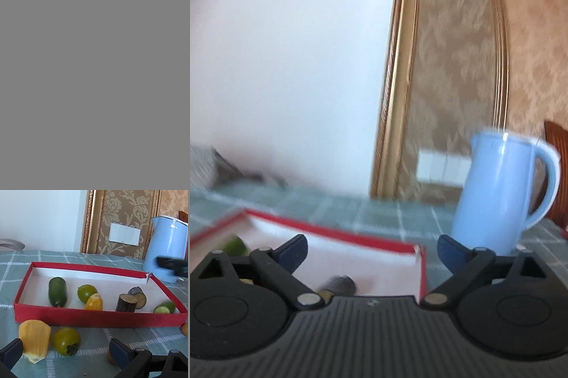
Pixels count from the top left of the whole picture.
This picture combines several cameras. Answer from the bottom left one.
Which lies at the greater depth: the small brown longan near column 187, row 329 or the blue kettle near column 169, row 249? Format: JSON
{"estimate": "blue kettle"}
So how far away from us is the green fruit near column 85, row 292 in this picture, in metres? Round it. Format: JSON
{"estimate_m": 0.28}
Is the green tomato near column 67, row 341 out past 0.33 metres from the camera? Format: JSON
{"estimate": false}
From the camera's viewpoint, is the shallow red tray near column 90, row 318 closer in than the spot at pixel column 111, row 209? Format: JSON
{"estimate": true}
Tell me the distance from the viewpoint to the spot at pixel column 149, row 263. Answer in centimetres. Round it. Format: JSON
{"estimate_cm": 58}
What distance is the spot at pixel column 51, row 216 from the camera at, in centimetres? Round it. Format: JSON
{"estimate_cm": 69}
